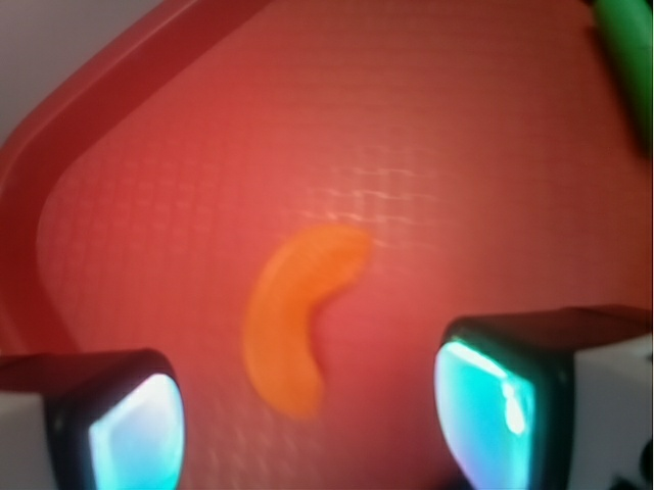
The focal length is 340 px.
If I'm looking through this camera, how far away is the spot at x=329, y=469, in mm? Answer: approx. 106 mm
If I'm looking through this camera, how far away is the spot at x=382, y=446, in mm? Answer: approx. 105 mm
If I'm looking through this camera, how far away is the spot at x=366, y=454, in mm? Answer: approx. 105 mm
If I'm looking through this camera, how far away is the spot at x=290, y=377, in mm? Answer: approx. 111 mm
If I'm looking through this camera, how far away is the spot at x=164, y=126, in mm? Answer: approx. 131 mm
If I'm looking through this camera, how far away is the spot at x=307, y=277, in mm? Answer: approx. 116 mm
